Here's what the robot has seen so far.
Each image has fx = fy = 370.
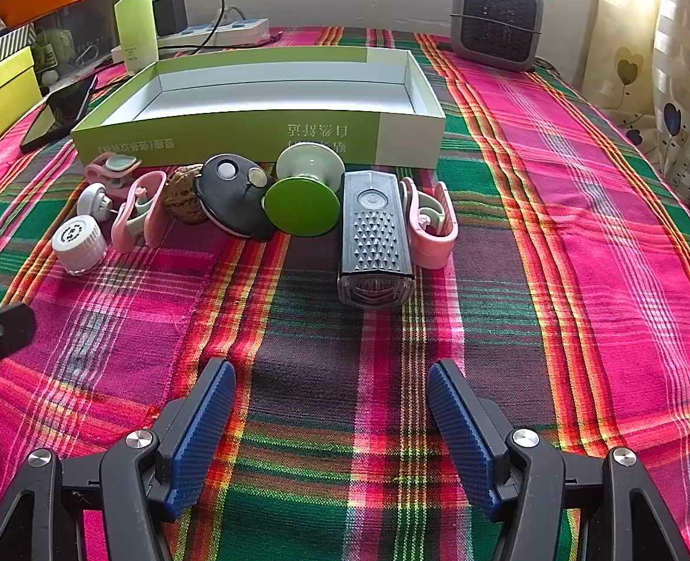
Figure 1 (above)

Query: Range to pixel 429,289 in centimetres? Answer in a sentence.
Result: Pixel 429,289 sits about 15.1 cm away.
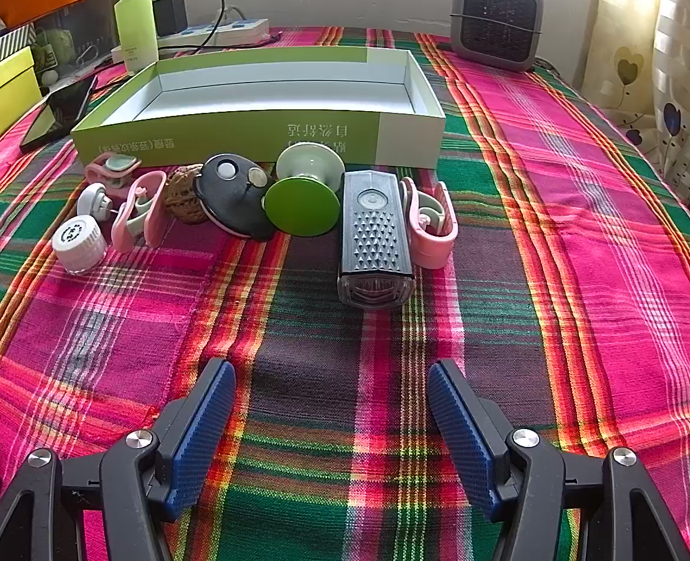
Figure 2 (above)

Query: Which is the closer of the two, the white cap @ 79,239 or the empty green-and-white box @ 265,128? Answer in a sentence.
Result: I'd say the white cap.
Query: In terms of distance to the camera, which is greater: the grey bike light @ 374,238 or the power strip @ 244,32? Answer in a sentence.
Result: The more distant is the power strip.
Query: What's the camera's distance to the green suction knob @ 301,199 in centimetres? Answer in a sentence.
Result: The green suction knob @ 301,199 sits about 15.2 cm away.
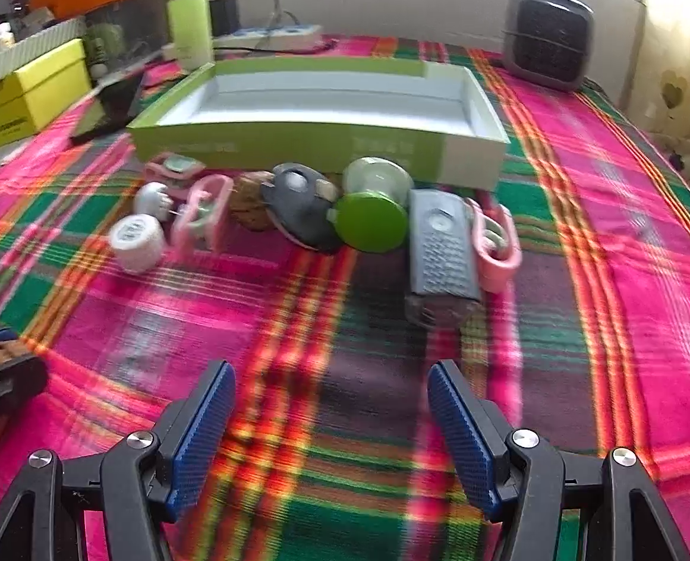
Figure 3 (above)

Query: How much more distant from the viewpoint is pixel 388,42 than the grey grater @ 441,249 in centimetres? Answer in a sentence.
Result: My estimate is 33.1 cm.
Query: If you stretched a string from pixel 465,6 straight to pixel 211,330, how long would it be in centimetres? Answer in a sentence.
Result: It comes to 67.8 cm.
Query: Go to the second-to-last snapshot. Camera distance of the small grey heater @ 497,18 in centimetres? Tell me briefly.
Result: About 33.9 cm from the camera.
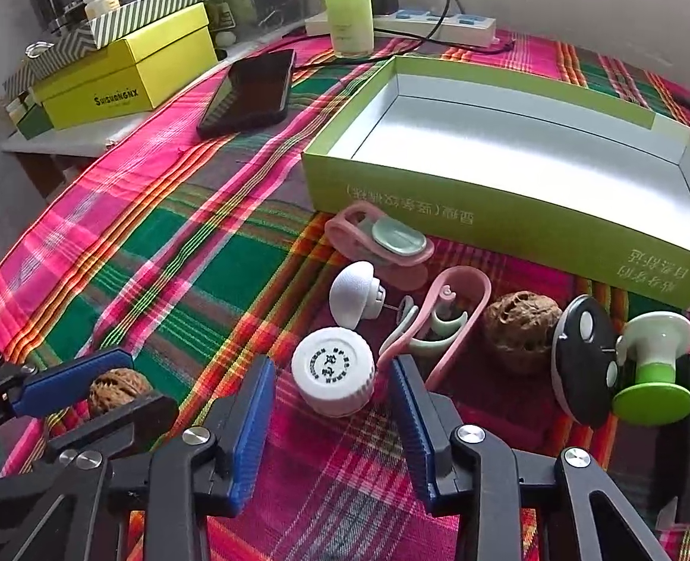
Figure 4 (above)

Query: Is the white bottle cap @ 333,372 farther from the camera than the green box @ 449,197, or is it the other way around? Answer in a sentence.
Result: The green box is more distant.
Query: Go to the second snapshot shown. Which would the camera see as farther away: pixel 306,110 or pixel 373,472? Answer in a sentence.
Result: Pixel 306,110 is the more distant one.
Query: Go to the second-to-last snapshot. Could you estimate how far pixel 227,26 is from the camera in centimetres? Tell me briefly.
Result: Roughly 43.7 cm.
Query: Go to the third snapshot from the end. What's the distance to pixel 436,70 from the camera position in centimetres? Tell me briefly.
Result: About 35.0 cm.
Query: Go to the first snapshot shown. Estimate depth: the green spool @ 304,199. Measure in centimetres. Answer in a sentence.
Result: The green spool @ 304,199 sits about 15.1 cm away.
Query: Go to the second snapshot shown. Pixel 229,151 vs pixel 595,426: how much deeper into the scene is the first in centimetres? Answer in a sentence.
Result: My estimate is 9.2 cm.
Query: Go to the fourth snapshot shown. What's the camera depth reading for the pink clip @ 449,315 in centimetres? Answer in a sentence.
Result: It's about 12.9 cm away.
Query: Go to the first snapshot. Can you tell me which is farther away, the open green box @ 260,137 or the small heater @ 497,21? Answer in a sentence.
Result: The small heater is deeper.
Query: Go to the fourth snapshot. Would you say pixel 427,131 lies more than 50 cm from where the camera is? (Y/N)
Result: N
